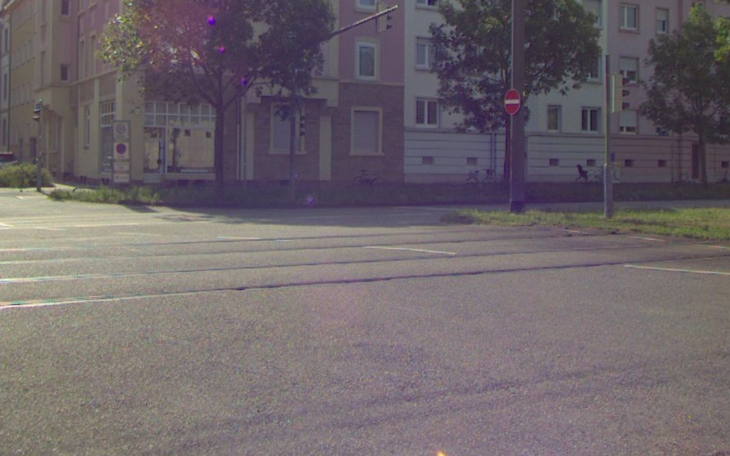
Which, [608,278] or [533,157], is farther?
[533,157]

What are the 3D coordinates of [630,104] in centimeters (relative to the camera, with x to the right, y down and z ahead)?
(1620, -741, 5290)

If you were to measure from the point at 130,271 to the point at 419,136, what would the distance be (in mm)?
36096

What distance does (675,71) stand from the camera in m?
45.0

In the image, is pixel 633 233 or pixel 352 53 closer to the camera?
pixel 633 233

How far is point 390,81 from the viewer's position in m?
43.1

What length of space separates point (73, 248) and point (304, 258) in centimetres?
326

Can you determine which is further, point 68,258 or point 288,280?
point 68,258

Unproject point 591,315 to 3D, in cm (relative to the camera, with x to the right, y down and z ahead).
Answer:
(198, 73, 778)

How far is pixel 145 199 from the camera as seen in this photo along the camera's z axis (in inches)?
1095

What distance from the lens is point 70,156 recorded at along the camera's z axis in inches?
1672

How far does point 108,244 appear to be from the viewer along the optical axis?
11.8m

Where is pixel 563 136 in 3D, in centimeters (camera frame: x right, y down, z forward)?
(1149, -521, 4999)

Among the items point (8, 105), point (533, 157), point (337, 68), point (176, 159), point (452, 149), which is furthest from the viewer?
point (8, 105)

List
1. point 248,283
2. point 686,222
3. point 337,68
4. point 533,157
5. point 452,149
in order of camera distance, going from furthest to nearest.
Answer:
point 533,157 → point 452,149 → point 337,68 → point 686,222 → point 248,283

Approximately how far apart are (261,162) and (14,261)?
1169 inches

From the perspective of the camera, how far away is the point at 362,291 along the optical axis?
8.30 metres

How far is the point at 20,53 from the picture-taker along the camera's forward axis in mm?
57017

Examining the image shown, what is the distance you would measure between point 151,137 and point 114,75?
5.48m

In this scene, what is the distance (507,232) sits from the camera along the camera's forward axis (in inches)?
579

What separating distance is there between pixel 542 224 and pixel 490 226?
45.5 inches

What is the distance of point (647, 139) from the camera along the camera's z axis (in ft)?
177

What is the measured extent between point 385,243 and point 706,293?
4.80 metres
